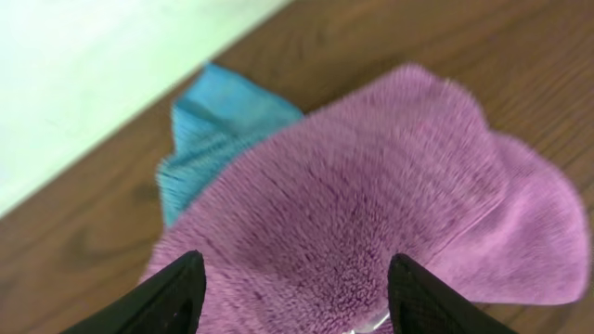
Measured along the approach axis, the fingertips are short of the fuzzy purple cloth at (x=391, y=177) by 5.5 centimeters.
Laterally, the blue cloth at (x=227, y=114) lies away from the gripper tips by 5.6 centimeters left.
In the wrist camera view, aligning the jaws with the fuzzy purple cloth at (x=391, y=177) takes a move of 4.5 centimeters right and 0.7 centimeters up.
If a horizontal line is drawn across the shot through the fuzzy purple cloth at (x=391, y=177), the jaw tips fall below it.
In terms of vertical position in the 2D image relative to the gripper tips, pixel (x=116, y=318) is further down.
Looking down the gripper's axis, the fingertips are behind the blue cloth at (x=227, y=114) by 17.0 centimeters.
